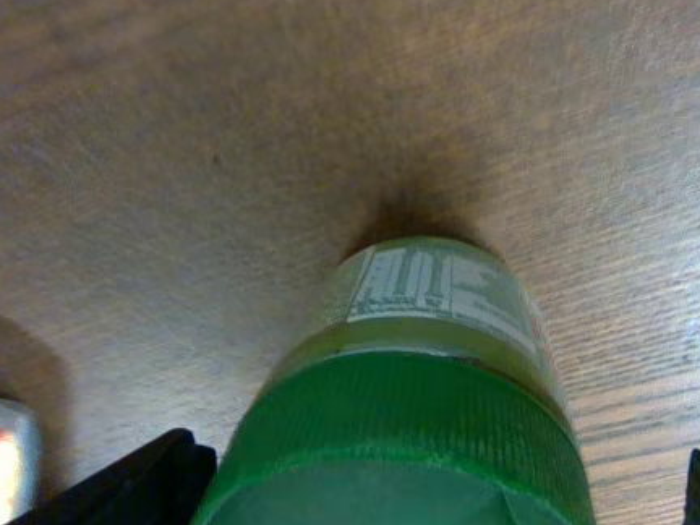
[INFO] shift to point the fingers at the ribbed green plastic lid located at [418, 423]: 0 inches left and 1 inch up
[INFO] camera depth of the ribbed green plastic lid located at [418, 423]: 3 inches
